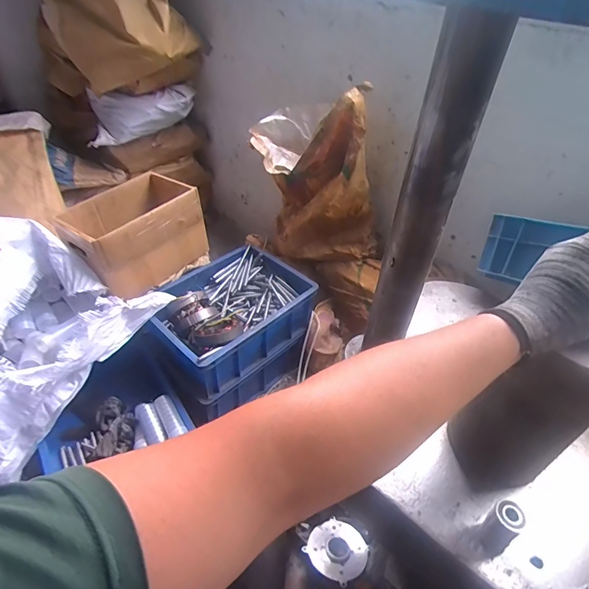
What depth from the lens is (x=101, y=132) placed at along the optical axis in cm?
148.7

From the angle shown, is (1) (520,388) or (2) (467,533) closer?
(1) (520,388)

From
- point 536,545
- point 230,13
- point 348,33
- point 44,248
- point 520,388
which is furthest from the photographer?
point 230,13

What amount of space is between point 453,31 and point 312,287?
29.85 inches

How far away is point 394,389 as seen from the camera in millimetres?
280

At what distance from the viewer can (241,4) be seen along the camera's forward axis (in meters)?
1.285

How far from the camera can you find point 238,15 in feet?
4.324

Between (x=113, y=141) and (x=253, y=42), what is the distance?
0.635 m

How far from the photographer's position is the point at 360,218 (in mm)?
1177

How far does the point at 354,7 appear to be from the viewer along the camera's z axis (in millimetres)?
1028

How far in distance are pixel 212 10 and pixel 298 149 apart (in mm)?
603

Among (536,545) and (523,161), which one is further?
(523,161)

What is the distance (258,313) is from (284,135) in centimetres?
57.0

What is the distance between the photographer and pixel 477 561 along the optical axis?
1.541ft

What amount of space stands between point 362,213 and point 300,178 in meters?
0.214

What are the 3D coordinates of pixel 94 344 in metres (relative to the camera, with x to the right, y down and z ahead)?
(-0.438, 0.110, 0.851)

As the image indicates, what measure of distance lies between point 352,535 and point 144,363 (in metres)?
0.647

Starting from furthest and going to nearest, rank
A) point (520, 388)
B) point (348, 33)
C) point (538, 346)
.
point (348, 33) > point (520, 388) > point (538, 346)

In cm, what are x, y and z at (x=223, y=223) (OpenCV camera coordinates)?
(-33.0, -33.0, 181.1)

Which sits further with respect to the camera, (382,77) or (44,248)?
(382,77)

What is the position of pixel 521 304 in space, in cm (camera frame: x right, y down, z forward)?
(20.6, 0.9, 35.4)

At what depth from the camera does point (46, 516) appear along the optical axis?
194mm

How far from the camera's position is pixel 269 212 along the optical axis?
1.648 metres
